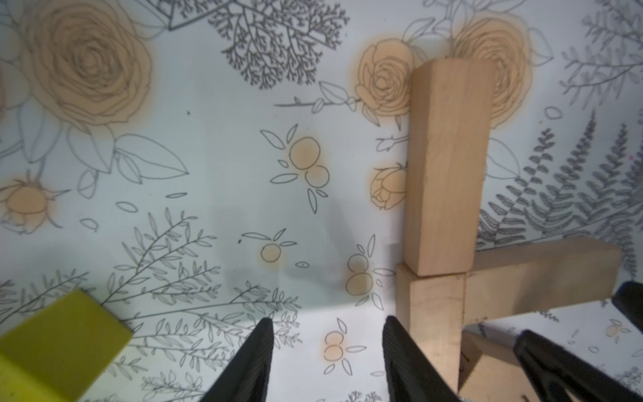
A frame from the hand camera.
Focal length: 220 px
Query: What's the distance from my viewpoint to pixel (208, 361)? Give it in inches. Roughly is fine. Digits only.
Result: 4
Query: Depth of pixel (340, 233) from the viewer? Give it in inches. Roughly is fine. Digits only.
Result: 4
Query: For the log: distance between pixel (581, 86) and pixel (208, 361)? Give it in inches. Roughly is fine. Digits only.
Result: 8
